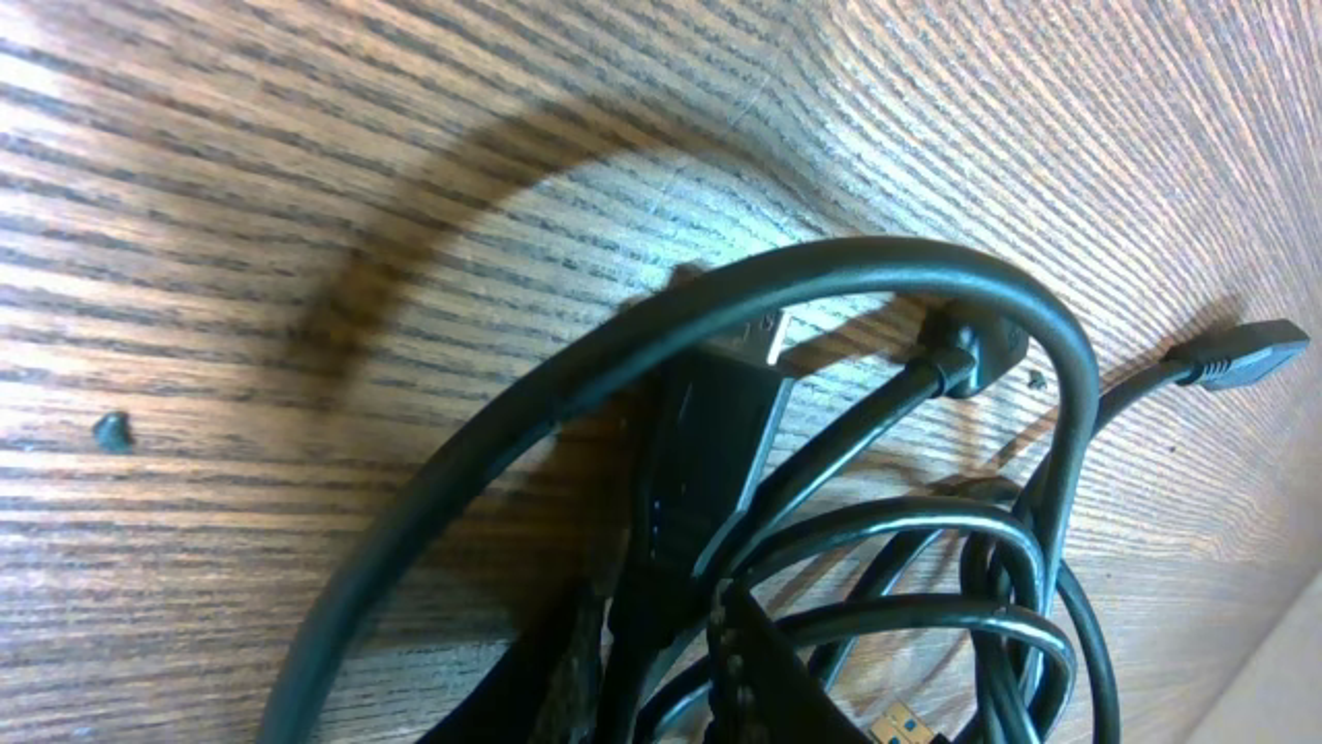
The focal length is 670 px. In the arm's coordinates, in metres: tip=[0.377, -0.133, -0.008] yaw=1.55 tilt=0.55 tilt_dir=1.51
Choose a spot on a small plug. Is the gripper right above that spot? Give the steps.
Small plug: pixel (1236, 354)
Where the gripper would land: (655, 611)
Error right in the image: about 0.177 m
Error up in the image: about 0.000 m
Image right, in the arm's axes = (cos(yaw), sin(yaw)) = (cos(1.55), sin(1.55)) = (0.021, 1.000)
Image up, in the arm's axes = (-sin(yaw), cos(yaw)) = (-1.000, 0.021)
Move = error right * image right + error up * image up = 0.177 * (0.021, 1.000) + 0.000 * (-1.000, 0.021) = (0.004, 0.177) m
New position = tip + move = (0.377, -0.133) + (0.004, 0.177) = (0.381, 0.044) m
Length of the move = sqrt(0.004^2 + 0.177^2) = 0.177 m
Lined up (within 0.02 m)? 0.177 >= 0.02, so no
